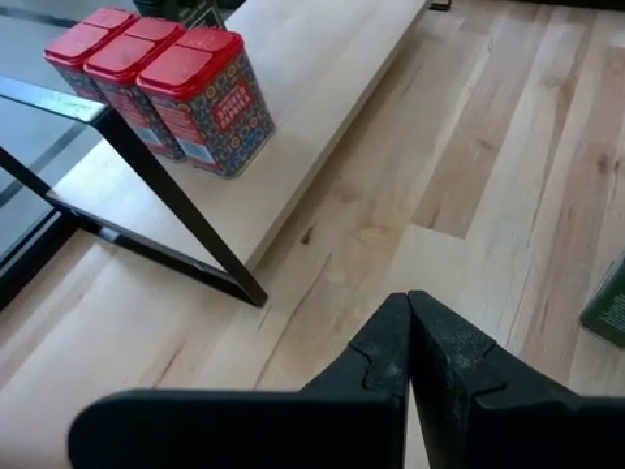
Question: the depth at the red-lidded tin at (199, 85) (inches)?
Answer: 10.2

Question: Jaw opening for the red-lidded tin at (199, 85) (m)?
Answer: 0.069

